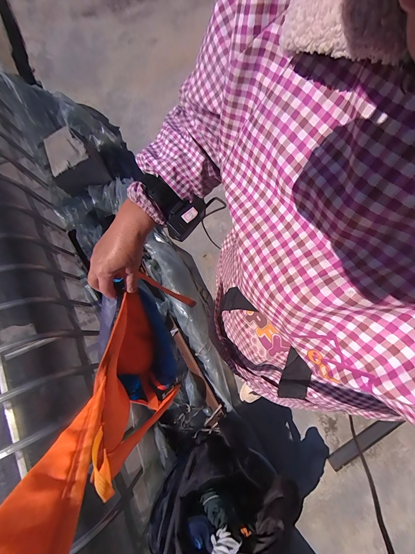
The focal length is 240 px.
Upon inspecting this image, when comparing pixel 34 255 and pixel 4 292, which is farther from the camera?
pixel 34 255

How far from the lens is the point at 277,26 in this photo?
16.5 centimetres

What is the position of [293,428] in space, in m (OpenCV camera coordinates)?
(0.410, 0.724, 1.157)

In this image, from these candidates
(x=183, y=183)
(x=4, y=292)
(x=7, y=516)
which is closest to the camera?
(x=7, y=516)

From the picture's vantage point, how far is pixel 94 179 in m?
1.333

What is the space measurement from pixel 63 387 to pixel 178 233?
2.506 feet

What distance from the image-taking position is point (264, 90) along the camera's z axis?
0.625 feet

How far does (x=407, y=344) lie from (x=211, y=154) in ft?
1.025

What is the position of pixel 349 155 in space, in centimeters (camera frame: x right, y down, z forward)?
(7.7, -6.6, 13.1)

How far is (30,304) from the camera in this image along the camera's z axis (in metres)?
0.872

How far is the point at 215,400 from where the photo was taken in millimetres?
1140

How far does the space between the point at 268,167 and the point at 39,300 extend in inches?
39.19

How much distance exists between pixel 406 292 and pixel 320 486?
141.1cm

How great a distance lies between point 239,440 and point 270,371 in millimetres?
784

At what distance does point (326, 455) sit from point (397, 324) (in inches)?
52.45

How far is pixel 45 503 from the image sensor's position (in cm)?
13.3

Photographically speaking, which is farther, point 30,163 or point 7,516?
point 30,163

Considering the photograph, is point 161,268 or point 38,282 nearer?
point 38,282

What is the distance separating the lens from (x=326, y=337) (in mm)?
165

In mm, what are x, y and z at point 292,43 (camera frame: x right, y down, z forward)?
(44, -120, 125)

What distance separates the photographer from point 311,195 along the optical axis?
0.501 ft

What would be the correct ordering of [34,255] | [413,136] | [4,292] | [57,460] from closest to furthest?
[413,136] < [57,460] < [4,292] < [34,255]

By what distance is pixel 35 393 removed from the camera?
2.479ft
